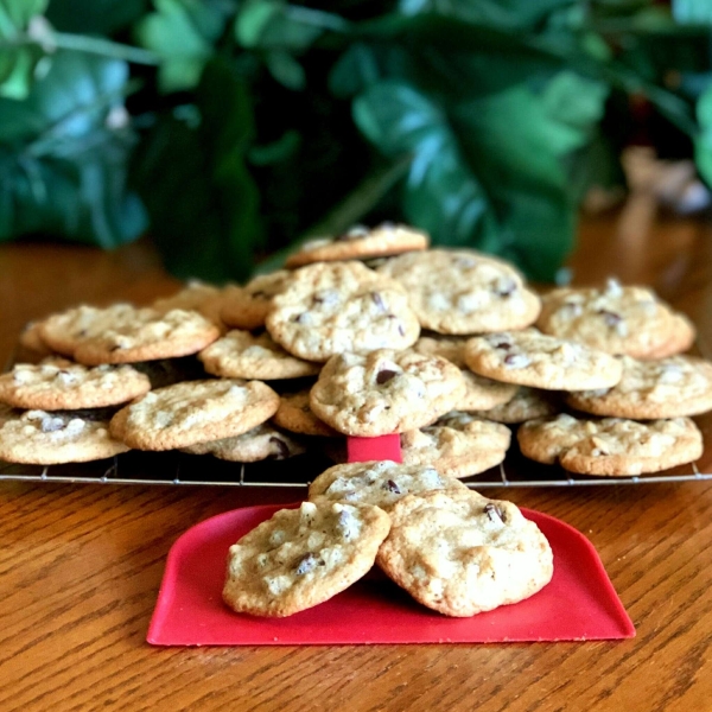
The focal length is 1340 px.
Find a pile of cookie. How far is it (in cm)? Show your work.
Position in the image: (394, 539)
Opposite edges: (230, 551), (546, 541)
Size in the image = √((546 − 230)² + (551 − 541)²) = 316 px
Actual size ≈ 11.7 cm
Distance = focal length × actual size / size in the image = 1340 × 11.7 / 316 = 49.6 cm
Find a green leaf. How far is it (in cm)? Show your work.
Position in the image: (489, 163)
Opposite edges: (356, 122), (577, 196)
Size in the image = √((577 − 356)² + (196 − 122)²) = 233 px
Actual size ≈ 14.7 cm
Distance = focal length × actual size / size in the image = 1340 × 14.7 / 233 = 84.5 cm
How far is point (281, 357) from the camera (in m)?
0.596
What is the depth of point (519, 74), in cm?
83.8
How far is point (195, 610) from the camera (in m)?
0.495
